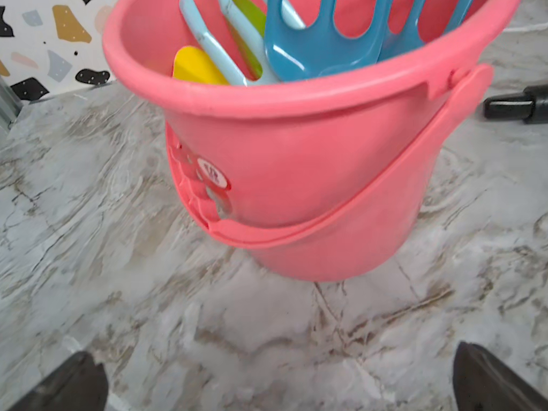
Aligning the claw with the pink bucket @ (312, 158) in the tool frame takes 0.5 in right and 0.9 in up.
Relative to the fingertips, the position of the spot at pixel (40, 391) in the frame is lower.
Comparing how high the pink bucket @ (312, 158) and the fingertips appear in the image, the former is higher.
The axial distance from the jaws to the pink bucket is 2.8 in.
